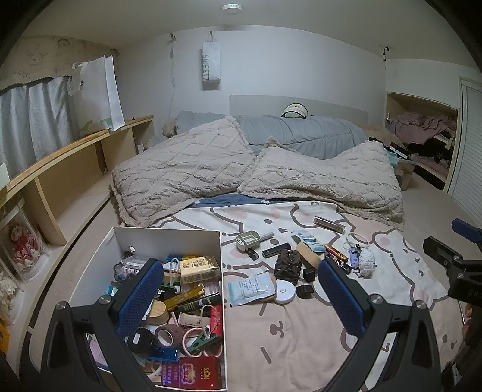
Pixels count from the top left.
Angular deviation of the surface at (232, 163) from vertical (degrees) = 49°
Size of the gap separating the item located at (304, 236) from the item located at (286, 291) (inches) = 4.6in
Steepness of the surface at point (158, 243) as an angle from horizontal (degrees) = 85°
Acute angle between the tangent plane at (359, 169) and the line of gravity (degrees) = 66°
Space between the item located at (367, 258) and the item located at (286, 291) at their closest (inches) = 7.1in
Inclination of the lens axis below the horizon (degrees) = 29°
